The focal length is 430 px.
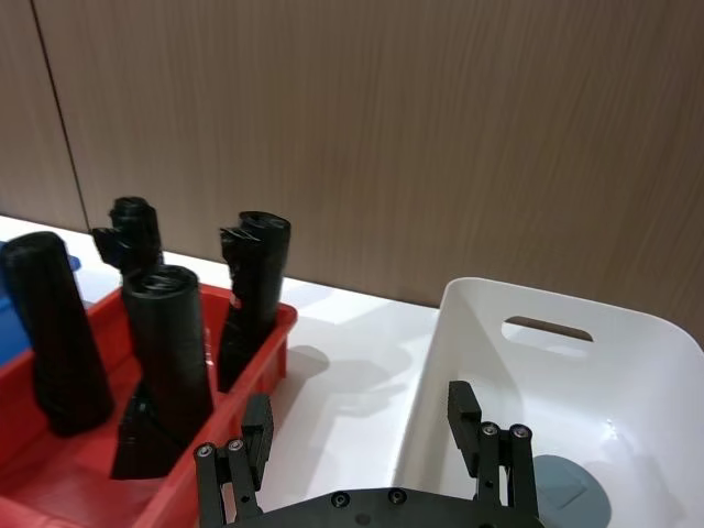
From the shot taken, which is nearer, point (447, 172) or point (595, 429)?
point (595, 429)

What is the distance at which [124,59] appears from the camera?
0.522 metres

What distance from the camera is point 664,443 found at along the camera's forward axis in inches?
13.11

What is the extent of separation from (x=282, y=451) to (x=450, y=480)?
0.137 m

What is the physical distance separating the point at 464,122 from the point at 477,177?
2.38 inches

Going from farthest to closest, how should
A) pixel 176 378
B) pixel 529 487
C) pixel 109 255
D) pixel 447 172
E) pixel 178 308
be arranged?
pixel 447 172, pixel 109 255, pixel 176 378, pixel 178 308, pixel 529 487

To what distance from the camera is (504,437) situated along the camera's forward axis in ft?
0.456

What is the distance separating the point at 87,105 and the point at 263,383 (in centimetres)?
45.7

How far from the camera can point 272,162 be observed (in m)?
0.531

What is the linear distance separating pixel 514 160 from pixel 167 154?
42.8cm

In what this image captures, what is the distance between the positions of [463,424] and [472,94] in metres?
0.373

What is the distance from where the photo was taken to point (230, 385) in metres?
0.394

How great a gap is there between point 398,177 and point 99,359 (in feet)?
1.132

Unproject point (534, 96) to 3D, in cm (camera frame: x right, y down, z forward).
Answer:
(17.8, -16.3, 41.6)

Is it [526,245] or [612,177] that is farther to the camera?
[526,245]

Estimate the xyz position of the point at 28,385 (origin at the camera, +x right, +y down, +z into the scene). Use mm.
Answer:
(-248, 93, 330)

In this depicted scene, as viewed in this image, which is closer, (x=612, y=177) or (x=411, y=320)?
(x=612, y=177)

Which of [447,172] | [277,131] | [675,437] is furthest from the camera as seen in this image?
[277,131]

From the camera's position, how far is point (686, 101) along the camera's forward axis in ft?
1.255

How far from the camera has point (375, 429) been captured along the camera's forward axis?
0.380 meters

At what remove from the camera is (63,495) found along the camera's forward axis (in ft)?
1.011

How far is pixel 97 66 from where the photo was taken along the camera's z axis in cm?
53.7

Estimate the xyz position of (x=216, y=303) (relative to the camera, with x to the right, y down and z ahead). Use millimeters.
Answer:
(-133, 38, 428)
